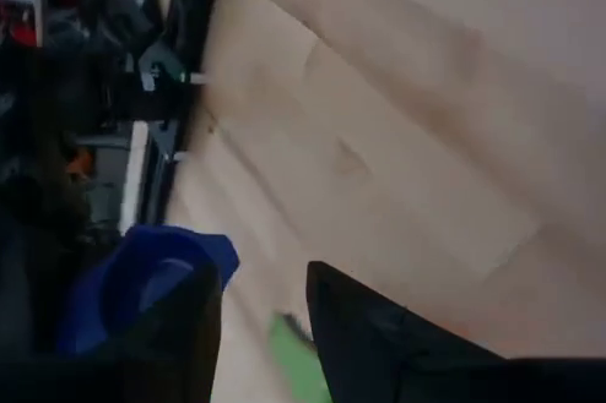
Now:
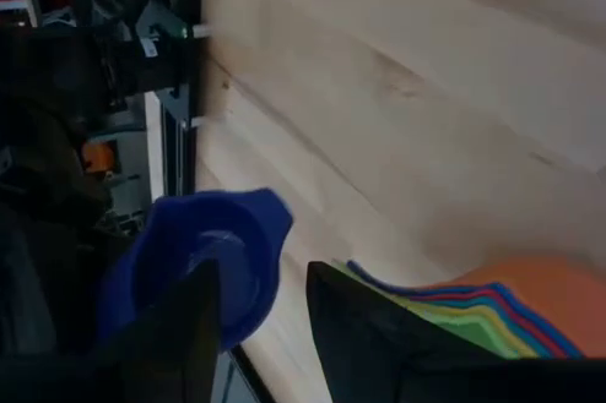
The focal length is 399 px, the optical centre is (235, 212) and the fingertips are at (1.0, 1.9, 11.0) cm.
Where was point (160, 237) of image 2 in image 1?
[129, 256]
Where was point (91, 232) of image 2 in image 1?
[74, 242]
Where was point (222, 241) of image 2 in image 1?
[180, 268]
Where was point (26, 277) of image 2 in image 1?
[14, 272]
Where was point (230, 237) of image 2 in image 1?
[186, 266]
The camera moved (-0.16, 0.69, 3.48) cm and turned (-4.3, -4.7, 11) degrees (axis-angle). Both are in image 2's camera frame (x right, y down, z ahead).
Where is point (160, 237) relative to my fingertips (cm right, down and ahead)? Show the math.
Same point in image 1: (129, 256)
Lens distortion: small
Without the rotation = (129, 256) rotated by (4.3, 4.7, -11) degrees = (171, 241)
Disparity in x = 171 - 160 = 11 px
Pixels from centre = 171 - 235 = -64 px
Depth = (focal length * move right - pixels from centre * move ahead) / disparity = (399 * (-0.16) - (-64) * 3.48) / 11 = (-63.84 - (-222.72)) / 11 = 158.88 / 11 = 14.4 cm
Right of the camera = (x - centre x) * depth / focal length = (160 - 235) * 14.4 / 399 = -2.7 cm
Down from the camera = (y - centre y) * depth / focal length = (237 - 212) * 14.4 / 399 = 0.9 cm
Offset = (right, down, depth) - fingertips = (-2.7, 0.9, 14.4) - (1.0, 1.9, 11.0) = (-3.7, -1.0, 3.4) cm
Between the fingers? no
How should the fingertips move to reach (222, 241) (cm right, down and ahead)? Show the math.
Same point in image 1: (180, 268)
Lens distortion: small
Without the rotation = (180, 268) rotated by (4.3, 4.7, -11) degrees = (222, 244)
Disparity in y = 244 - 241 = 3 px, too small to triangulate
Depth ≈ 14.0 cm
Right of the camera = (x - centre x) * depth / focal length = (222 - 235) * 14.0 / 399 = -0.5 cm
Down from the camera = (y - centre y) * depth / focal length = (241 - 212) * 14.0 / 399 = 1.0 cm
Offset = (right, down, depth) - fingertips = (-0.5, 1.0, 14.0) - (1.0, 1.9, 11.0) = (-1.5, -0.9, 3.0) cm
Between the fingers? no
